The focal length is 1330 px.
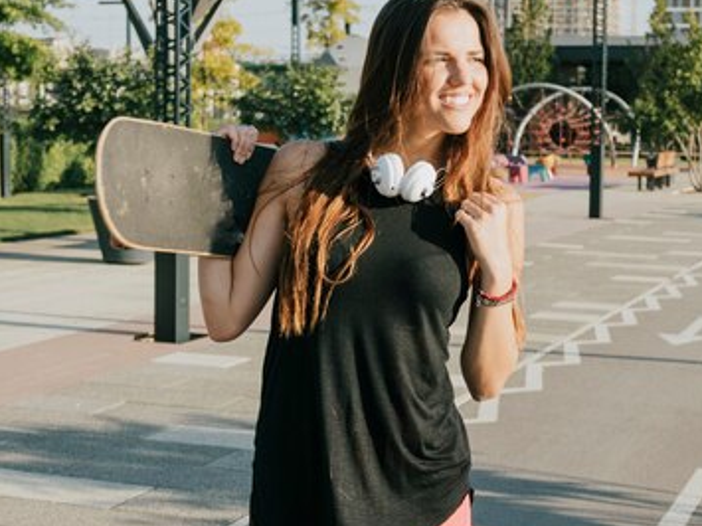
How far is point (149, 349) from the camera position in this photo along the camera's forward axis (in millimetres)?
11086

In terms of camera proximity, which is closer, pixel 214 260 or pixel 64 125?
pixel 214 260

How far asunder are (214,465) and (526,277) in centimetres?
959

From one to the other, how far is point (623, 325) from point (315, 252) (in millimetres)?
10753

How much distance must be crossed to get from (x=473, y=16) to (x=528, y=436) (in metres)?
5.93

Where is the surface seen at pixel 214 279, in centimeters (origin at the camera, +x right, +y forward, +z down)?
(-27, 266, 3)

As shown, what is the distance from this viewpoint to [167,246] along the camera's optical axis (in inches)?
100

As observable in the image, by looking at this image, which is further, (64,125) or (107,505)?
(64,125)

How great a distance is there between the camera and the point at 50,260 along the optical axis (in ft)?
57.8

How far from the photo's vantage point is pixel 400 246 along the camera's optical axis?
98.3 inches

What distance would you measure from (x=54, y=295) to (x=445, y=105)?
12163 millimetres

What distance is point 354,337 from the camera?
247 centimetres

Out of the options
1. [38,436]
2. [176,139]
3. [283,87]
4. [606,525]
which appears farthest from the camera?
[283,87]

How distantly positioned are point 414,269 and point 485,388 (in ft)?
1.26

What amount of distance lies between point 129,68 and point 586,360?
38.3 ft

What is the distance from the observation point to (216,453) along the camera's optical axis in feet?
25.0

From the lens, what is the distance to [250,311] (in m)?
2.67

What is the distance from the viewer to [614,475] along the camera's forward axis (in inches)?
287

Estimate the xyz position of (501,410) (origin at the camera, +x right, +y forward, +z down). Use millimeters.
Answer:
(1018, 9003, 998)

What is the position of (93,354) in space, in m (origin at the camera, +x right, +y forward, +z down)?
(-2.06, 10.75, 0.74)

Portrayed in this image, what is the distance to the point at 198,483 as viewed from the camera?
6.98m

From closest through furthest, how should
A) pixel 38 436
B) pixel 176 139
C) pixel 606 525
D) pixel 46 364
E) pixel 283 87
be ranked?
pixel 176 139
pixel 606 525
pixel 38 436
pixel 46 364
pixel 283 87
